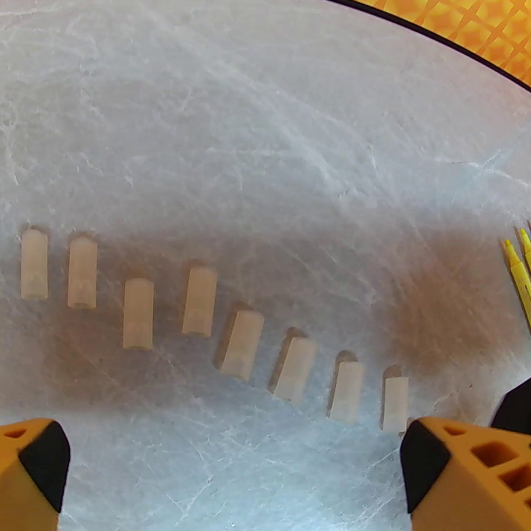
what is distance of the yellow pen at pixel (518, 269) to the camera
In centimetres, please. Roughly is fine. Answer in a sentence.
The range from the camera to the yellow pen at pixel (518, 269) is 29 cm.

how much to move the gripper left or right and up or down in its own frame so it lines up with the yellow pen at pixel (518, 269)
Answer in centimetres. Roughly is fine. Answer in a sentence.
The sideways and vertical offset from the gripper's axis to the yellow pen at pixel (518, 269) is 29 cm right and 7 cm down.

